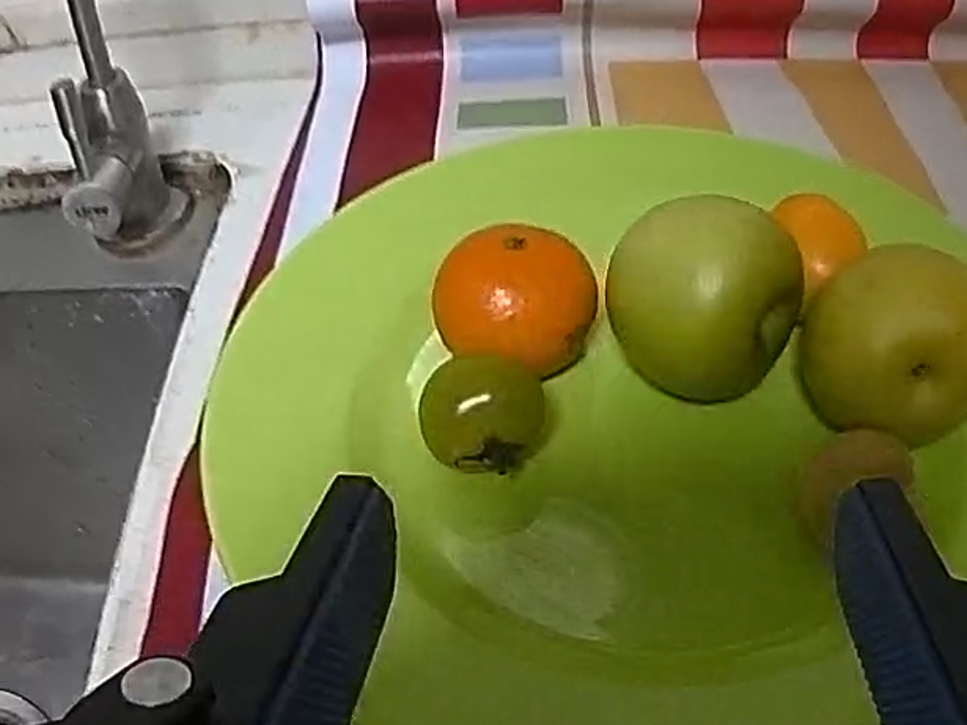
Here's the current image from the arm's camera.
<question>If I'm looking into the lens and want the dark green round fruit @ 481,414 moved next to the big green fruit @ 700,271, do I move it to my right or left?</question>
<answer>left</answer>
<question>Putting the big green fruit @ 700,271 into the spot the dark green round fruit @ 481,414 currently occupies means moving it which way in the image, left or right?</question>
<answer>left</answer>
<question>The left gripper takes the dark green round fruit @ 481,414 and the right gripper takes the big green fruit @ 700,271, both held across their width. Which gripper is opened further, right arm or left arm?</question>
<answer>right arm</answer>
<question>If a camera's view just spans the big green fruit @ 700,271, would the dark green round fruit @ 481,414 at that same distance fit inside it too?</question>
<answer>yes</answer>
